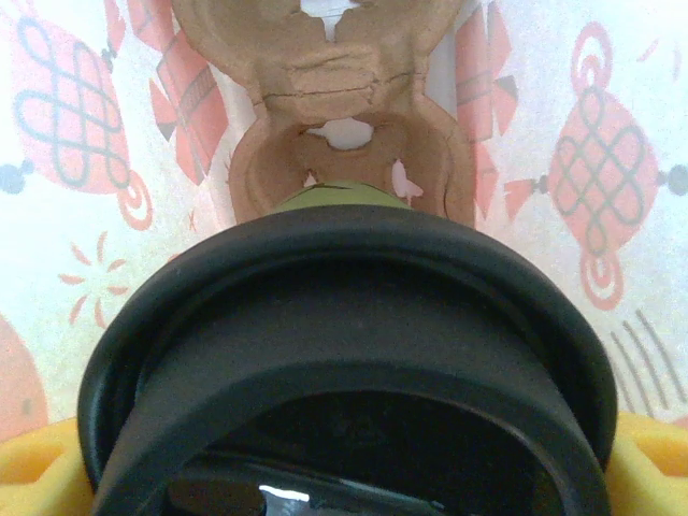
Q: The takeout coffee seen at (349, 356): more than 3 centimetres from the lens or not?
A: yes
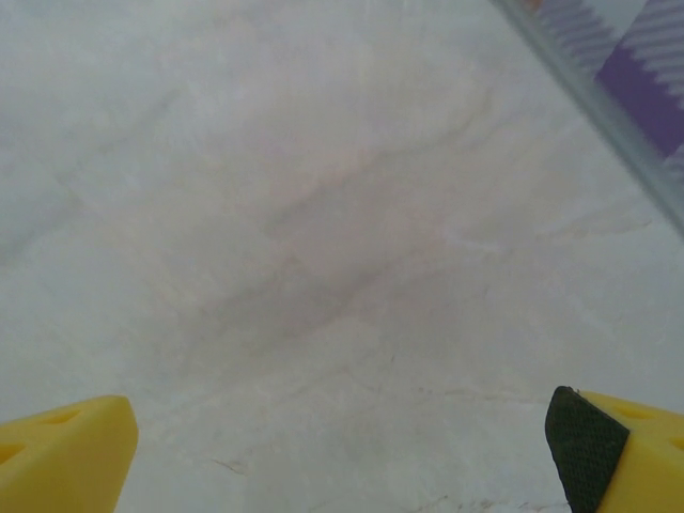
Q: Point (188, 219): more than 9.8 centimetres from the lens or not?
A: yes
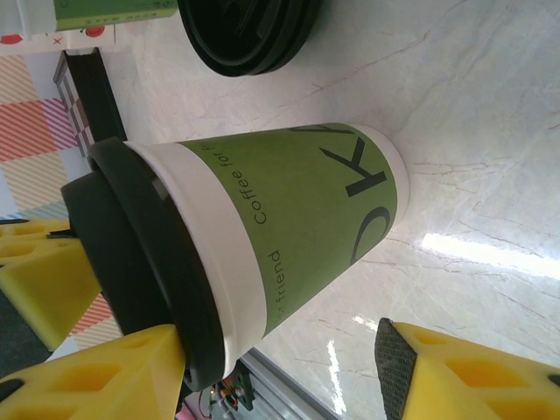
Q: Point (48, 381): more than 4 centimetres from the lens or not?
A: yes
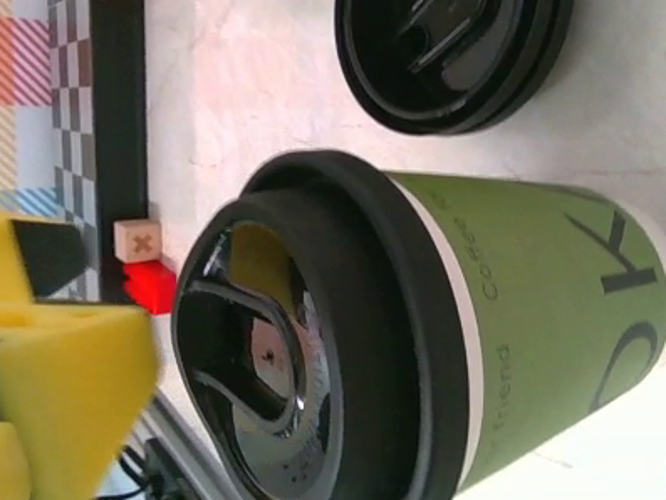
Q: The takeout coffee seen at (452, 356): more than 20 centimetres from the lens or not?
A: no
